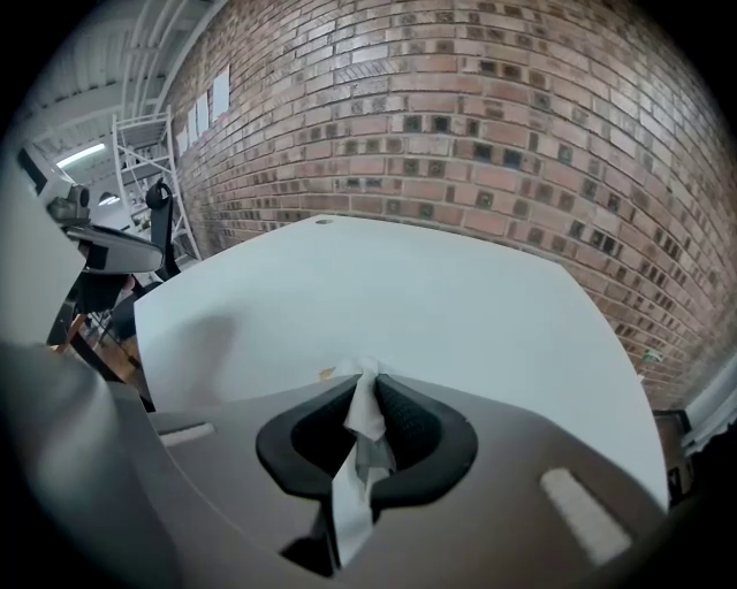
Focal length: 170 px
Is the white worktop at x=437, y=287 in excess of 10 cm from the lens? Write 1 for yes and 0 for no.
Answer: 1
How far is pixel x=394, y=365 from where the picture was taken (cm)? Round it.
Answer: Pixel x=394, y=365 sits about 13 cm away.
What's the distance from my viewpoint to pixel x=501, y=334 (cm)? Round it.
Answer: About 16 cm.
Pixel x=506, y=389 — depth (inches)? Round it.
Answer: Roughly 4 in from the viewpoint.
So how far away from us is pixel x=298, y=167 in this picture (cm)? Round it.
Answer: 54 cm.
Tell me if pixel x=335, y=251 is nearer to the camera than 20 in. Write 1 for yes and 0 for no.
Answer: 1
